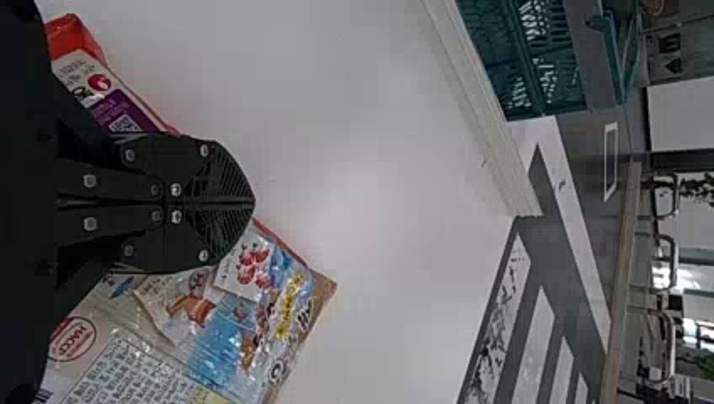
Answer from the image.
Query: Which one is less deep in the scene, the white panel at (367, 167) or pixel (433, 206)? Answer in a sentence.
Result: Depth-wise, of the white panel at (367, 167) and pixel (433, 206), the nearer is the white panel at (367, 167).
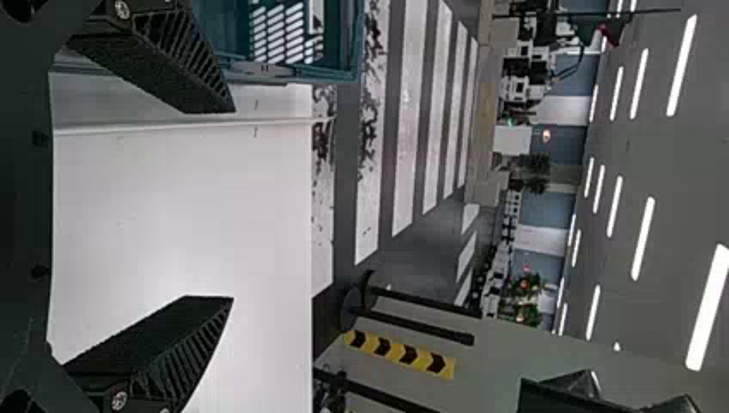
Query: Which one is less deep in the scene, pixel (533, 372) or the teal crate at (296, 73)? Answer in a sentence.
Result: Depth-wise, of pixel (533, 372) and the teal crate at (296, 73), the nearer is the teal crate at (296, 73).
